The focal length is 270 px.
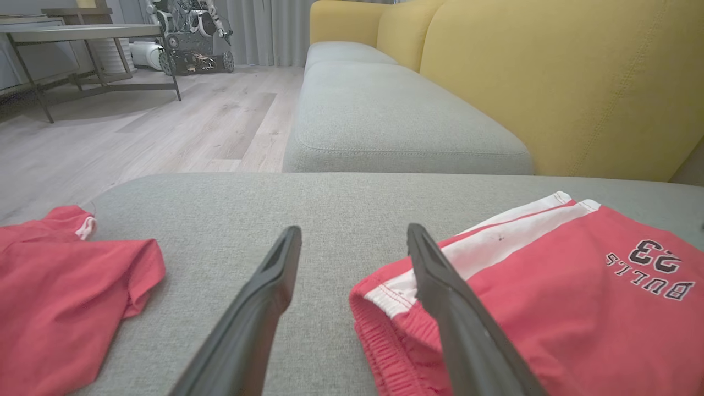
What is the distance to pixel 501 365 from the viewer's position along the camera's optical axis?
55 millimetres

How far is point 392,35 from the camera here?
6.192 feet

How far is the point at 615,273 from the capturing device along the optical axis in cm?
21.0

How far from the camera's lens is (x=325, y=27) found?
2.403m

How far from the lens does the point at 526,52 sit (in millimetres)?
673

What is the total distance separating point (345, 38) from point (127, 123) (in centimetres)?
189.0

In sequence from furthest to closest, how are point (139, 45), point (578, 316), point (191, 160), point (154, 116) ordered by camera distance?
point (139, 45), point (154, 116), point (191, 160), point (578, 316)

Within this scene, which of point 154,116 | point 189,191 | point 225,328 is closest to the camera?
point 225,328

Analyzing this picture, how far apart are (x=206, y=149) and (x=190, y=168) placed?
0.198 metres

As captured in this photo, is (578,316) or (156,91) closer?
(578,316)

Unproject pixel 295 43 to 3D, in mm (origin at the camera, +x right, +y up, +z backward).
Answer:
(-686, 1997, -3180)

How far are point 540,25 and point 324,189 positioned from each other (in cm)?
72.0

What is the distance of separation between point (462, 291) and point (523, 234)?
0.203 meters

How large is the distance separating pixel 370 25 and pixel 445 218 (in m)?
2.643

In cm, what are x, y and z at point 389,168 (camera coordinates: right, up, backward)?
(7.5, 8.4, -54.5)

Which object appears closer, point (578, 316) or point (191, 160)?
point (578, 316)

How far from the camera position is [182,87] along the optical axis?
2.164 meters

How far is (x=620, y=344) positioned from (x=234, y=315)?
0.698ft

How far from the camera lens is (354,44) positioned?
2213mm

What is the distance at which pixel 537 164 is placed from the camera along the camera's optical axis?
64.2 centimetres

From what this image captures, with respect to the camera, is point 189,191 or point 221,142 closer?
point 189,191

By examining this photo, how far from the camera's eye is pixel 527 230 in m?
0.239

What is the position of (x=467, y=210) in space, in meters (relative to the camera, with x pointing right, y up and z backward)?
(0.127, -0.001, -0.297)
